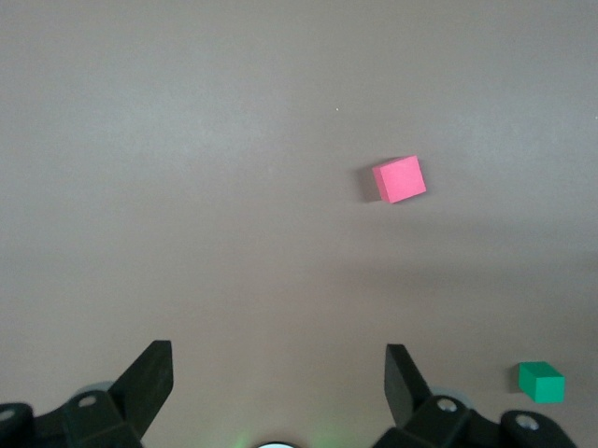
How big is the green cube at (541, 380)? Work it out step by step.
Physical span ≈ 6.9 cm
Opposite edges: (541, 362), (541, 402)
Span in the image = 402 - 362 = 40 px
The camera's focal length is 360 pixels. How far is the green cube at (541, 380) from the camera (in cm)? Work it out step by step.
Distance from the camera = focal length · physical span / span in the image = 360 · 6.9 / 40 = 62.1 cm
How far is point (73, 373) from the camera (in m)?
0.684
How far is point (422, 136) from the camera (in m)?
0.610
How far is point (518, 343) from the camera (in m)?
0.671
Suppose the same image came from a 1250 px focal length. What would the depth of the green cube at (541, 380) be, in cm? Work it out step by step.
Distance from the camera = focal length · physical span / span in the image = 1250 · 6.9 / 40 = 215.6 cm
